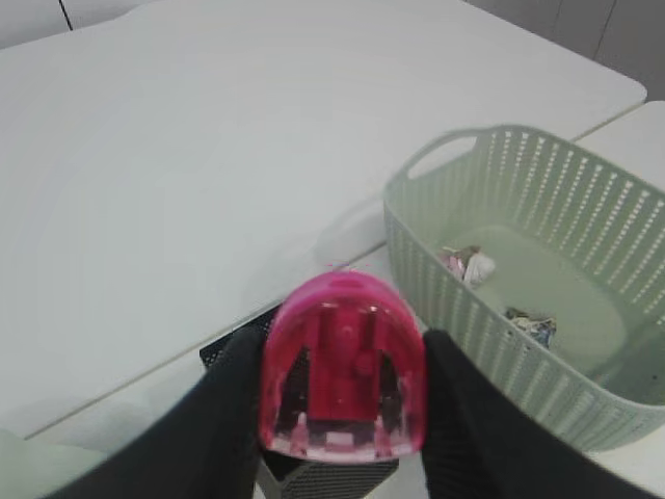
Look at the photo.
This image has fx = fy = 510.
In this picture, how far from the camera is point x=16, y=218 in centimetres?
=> 45.4 centimetres
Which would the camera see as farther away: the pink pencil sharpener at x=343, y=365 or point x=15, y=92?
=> Point x=15, y=92
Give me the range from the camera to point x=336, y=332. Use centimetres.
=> 10.5 centimetres
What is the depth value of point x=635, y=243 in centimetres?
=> 36.0 centimetres
